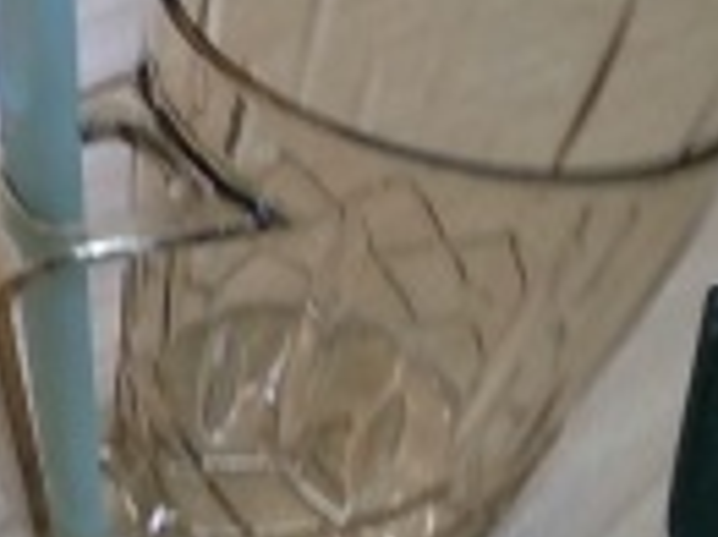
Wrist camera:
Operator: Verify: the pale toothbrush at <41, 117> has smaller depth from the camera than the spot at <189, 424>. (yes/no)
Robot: yes
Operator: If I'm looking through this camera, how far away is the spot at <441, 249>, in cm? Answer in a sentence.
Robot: From where the picture was taken, the spot at <441, 249> is about 13.8 centimetres away.
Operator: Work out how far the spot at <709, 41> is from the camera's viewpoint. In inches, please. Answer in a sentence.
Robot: The estimated depth of the spot at <709, 41> from the camera is 6.8 inches.
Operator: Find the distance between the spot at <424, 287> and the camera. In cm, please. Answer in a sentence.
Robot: The estimated depth of the spot at <424, 287> from the camera is 14.3 centimetres.
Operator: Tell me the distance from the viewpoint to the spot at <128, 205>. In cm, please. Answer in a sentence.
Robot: The spot at <128, 205> sits 13.7 centimetres from the camera.
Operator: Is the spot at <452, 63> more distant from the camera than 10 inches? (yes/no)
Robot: no
